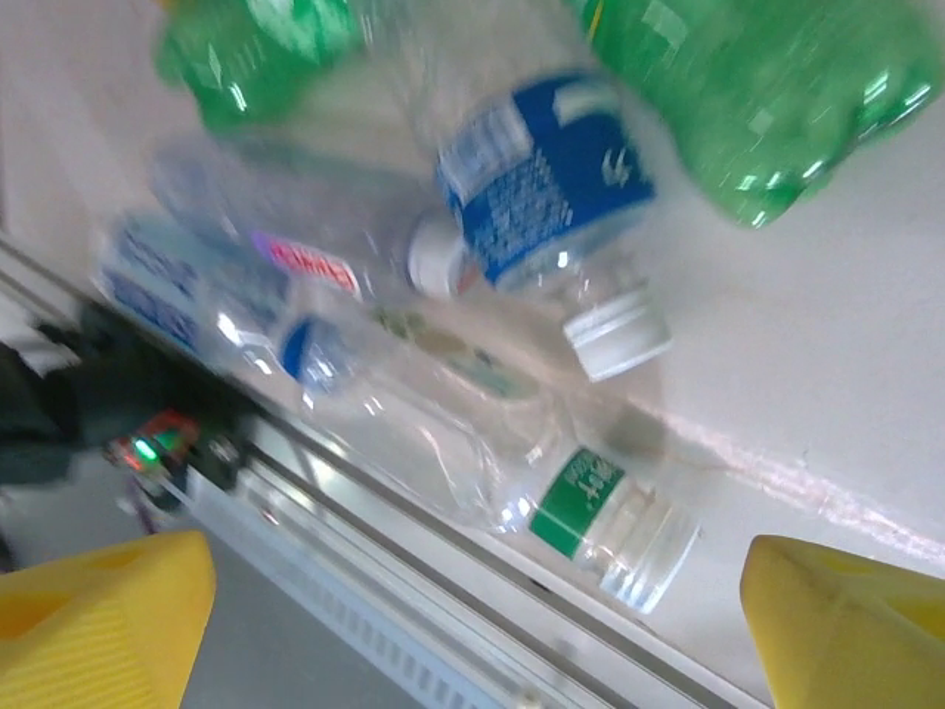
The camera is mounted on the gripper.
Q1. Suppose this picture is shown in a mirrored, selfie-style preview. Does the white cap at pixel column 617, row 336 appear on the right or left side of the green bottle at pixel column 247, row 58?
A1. Left

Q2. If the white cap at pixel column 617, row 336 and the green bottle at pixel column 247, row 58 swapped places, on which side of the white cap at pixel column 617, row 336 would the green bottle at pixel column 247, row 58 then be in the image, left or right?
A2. Right

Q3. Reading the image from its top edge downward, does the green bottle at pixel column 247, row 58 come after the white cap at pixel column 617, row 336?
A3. No

